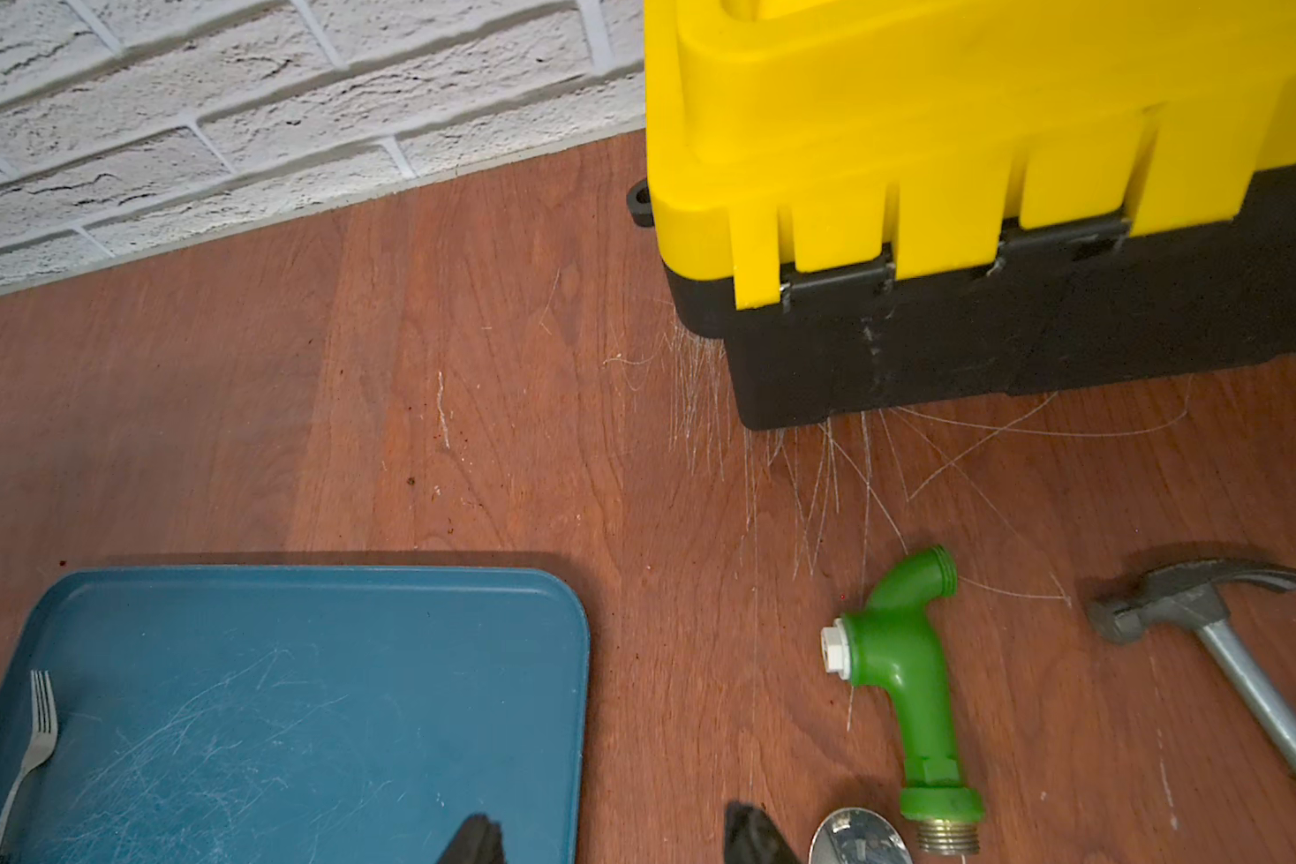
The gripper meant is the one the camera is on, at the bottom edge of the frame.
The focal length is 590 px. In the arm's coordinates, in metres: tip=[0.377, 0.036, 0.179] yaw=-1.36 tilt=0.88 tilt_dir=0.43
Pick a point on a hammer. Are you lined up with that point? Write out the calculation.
Hammer: at (1285, 730)
Spot straight below the gripper: (724, 802)
Gap right in the image: about 0.187 m
Gap up in the image: about 0.024 m
Image right, in the arm's axes = (cos(yaw), sin(yaw)) = (cos(-1.36), sin(-1.36)) = (0.209, -0.978)
Image up, in the arm's axes = (-sin(yaw), cos(yaw)) = (0.978, 0.209)
Move = gap right * image right + gap up * image up = 0.187 * (0.209, -0.978) + 0.024 * (0.978, 0.209) = (0.063, -0.178) m
New position = tip + move = (0.377, 0.036) + (0.063, -0.178) = (0.440, -0.142) m
Length of the move = sqrt(0.063^2 + (-0.178)^2) = 0.189 m
Lined up (within 0.02 m)? 0.189 >= 0.02, so no
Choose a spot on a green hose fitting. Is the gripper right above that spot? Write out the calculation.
Green hose fitting: at (915, 687)
Spot straight below the gripper: (724, 802)
Gap right in the image: about 0.074 m
Gap up in the image: about 0.038 m
Image right, in the arm's axes = (cos(yaw), sin(yaw)) = (cos(-1.36), sin(-1.36)) = (0.209, -0.978)
Image up, in the arm's axes = (-sin(yaw), cos(yaw)) = (0.978, 0.209)
Move = gap right * image right + gap up * image up = 0.074 * (0.209, -0.978) + 0.038 * (0.978, 0.209) = (0.053, -0.064) m
New position = tip + move = (0.377, 0.036) + (0.053, -0.064) = (0.430, -0.028) m
Length of the move = sqrt(0.053^2 + (-0.064)^2) = 0.083 m
Lined up (within 0.02 m)? 0.083 >= 0.02, so no
